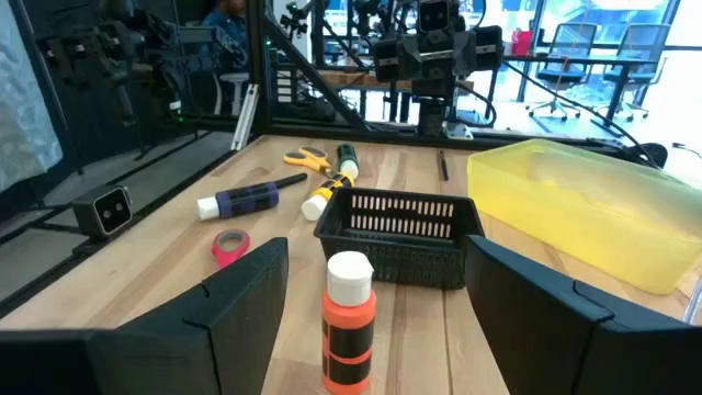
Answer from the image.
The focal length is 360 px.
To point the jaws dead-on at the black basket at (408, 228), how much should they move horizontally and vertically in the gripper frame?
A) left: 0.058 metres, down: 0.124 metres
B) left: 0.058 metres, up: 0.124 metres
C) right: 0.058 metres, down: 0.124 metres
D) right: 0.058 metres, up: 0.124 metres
C
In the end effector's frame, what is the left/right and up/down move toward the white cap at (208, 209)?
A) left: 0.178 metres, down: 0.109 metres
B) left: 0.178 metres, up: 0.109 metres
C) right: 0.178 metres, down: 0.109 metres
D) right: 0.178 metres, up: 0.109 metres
A
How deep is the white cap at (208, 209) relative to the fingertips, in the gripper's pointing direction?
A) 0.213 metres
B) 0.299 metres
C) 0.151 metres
B
